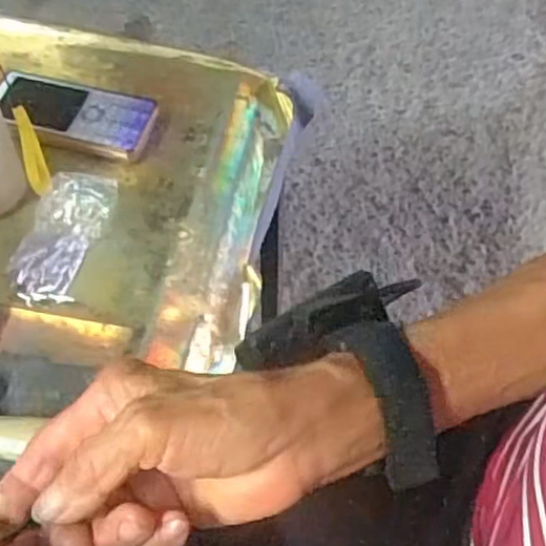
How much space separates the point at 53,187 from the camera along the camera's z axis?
19.09 inches

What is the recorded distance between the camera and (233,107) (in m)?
0.557

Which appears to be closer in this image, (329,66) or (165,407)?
(165,407)

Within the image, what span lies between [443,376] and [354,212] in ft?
3.060

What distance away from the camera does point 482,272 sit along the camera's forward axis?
1.134m

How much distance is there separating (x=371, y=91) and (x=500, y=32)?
1.076 ft

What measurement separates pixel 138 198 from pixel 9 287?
10.6 cm

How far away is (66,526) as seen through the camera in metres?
0.257

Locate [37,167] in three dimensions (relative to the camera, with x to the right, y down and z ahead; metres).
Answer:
(-0.157, -0.070, 0.473)

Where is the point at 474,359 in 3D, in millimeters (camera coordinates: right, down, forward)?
(82, 35, 289)

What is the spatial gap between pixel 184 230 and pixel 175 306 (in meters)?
0.055

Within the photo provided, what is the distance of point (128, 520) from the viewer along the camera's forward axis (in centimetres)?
25.1

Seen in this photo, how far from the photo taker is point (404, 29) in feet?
4.850

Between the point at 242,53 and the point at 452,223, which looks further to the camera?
the point at 242,53

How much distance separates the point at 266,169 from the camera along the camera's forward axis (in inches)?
21.66

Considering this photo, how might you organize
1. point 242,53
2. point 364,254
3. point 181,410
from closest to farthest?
point 181,410
point 364,254
point 242,53

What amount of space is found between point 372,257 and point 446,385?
0.876 meters

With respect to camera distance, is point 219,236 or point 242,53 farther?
point 242,53

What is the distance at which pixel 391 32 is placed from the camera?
1.475m

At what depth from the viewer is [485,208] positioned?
47.46 inches

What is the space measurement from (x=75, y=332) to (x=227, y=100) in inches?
8.98

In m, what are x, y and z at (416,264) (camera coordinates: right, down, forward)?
(0.232, -0.014, 1.152)

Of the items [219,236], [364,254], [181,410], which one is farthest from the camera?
[364,254]
